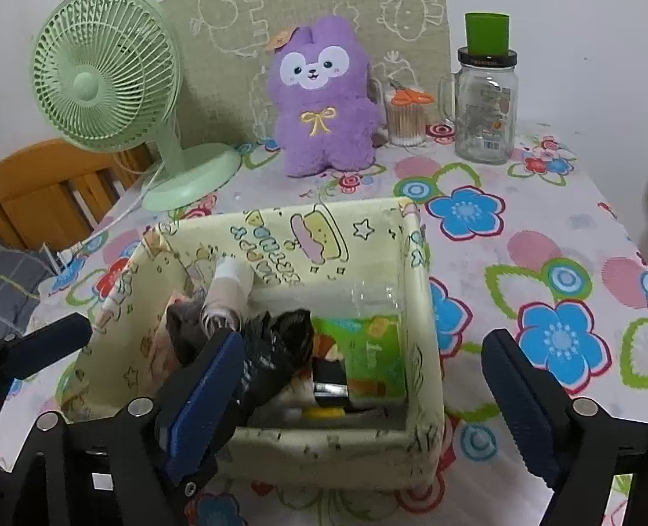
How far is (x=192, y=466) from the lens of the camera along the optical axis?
0.08 metres

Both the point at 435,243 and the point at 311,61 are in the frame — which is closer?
the point at 435,243

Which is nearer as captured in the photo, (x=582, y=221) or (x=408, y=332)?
(x=408, y=332)

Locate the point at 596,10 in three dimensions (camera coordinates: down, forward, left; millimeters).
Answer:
(-379, 313, -401)

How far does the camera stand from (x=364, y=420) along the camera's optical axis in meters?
0.19

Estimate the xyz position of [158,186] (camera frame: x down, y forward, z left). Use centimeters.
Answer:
(-11.1, 49.0, 25.2)

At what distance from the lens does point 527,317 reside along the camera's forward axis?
0.24 m

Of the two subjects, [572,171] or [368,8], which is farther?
[368,8]

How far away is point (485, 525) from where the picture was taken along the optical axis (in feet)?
0.48

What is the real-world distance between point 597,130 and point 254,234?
0.59 meters

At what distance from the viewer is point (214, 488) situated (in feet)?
0.65

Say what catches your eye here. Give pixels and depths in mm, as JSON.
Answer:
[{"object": "fabric bin", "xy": [341, 445], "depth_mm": 117}]

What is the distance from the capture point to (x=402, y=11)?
0.40 m

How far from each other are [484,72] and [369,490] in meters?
0.41

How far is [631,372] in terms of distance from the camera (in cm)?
18.0

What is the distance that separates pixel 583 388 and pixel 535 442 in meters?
0.18

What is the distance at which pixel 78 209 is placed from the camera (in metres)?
0.75

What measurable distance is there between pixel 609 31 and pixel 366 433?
62.9 cm
